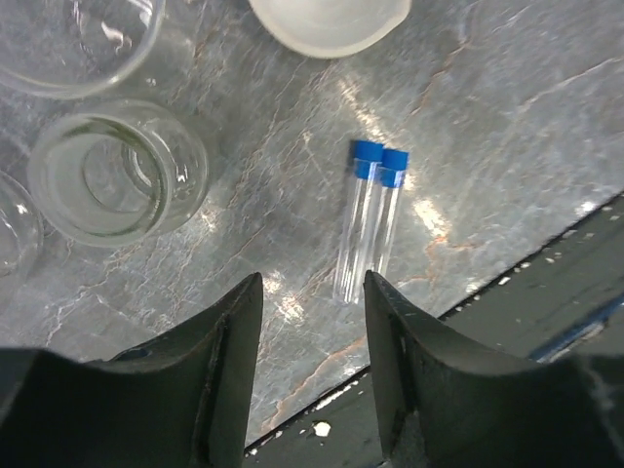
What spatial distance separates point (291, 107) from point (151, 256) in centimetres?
9.8

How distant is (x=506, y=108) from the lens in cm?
18.7

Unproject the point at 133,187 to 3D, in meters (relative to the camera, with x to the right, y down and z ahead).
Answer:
(-0.085, -0.022, 0.175)

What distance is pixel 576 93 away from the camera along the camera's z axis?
189 mm

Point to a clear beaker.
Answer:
(118, 175)

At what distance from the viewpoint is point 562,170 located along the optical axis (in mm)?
200

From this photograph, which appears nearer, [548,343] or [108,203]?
[108,203]

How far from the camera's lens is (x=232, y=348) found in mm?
97

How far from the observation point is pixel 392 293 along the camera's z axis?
12.0 centimetres

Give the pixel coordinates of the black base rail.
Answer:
[546,283]

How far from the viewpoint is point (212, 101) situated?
169mm

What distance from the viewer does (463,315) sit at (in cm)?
21.7

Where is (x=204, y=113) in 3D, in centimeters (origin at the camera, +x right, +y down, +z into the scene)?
(-5.0, -5.4, 17.0)

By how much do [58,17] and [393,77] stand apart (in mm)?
142

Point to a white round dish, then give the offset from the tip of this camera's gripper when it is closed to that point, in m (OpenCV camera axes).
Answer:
(327,19), offset (0.005, -0.104, 0.002)

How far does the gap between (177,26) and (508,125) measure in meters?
0.160

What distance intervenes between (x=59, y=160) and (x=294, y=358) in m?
0.154

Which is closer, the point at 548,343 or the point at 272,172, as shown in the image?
the point at 272,172

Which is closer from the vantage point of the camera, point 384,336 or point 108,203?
point 384,336

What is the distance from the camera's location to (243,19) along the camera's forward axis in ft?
0.529
